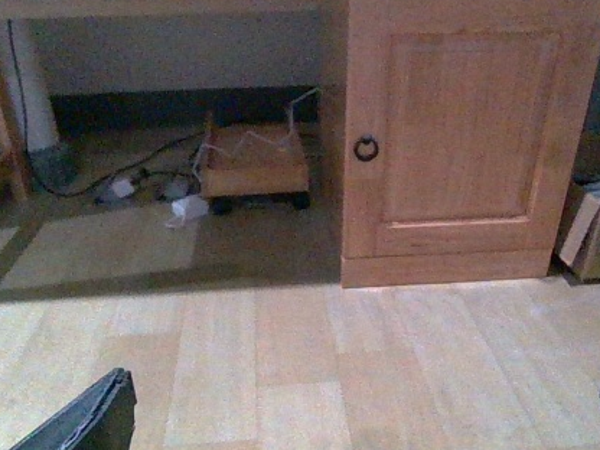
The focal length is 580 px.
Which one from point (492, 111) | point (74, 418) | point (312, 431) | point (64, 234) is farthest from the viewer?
point (64, 234)

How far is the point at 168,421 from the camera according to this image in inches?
31.58

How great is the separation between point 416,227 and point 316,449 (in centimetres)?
45.8

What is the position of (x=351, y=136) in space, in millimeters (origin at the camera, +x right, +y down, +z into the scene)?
(86, -147, 967)

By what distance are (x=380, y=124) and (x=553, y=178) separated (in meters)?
0.334

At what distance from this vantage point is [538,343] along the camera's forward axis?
915 mm

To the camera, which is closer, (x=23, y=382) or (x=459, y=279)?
(x=23, y=382)

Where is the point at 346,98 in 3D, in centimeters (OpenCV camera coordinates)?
(7.6, -20.2, 93.8)

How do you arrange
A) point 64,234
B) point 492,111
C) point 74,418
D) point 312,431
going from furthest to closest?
point 64,234 → point 492,111 → point 312,431 → point 74,418

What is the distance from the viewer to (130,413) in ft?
0.321

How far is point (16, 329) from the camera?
3.301 ft

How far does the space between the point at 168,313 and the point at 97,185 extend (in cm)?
63.7

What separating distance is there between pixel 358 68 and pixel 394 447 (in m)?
0.570

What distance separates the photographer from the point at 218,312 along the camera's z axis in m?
1.026

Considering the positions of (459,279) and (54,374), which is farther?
(459,279)

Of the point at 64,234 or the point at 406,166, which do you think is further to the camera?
the point at 64,234

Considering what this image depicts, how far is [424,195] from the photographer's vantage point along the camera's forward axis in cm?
101.9

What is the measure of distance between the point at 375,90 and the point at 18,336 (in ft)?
2.402

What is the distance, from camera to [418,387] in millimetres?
845

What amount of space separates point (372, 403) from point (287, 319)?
0.782ft

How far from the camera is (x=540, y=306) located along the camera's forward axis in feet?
3.276

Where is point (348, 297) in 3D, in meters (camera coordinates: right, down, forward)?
(0.089, 0.134, 1.047)

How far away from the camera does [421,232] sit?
3.445 ft
